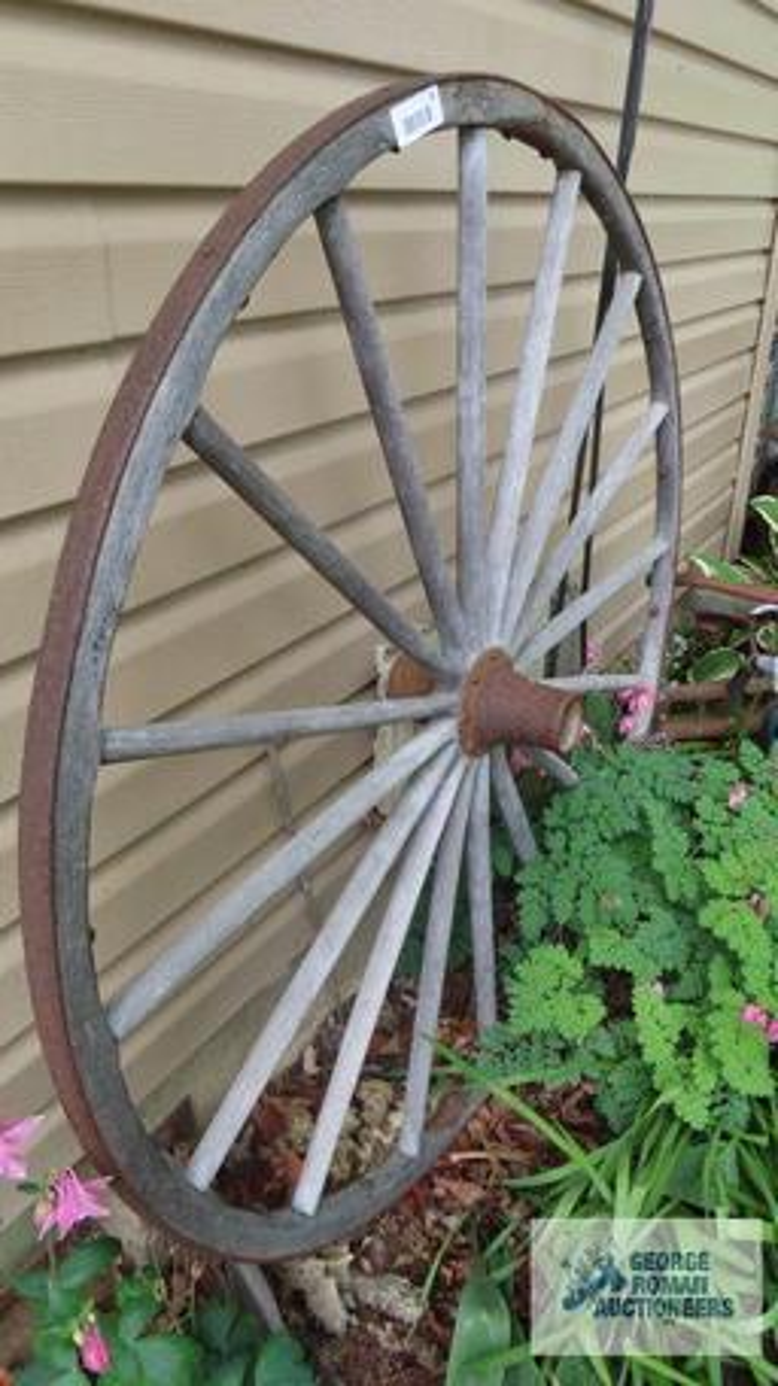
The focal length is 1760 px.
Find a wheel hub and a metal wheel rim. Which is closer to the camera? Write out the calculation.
Wheel hub: pixel (499, 706), depth ≈ 180.7 cm
Metal wheel rim: pixel (86, 633), depth ≈ 134.6 cm
Compare the depths: 134.6 < 180.7
Answer: metal wheel rim
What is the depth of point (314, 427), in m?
1.996
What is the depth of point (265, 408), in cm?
190.7
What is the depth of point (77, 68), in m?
1.575
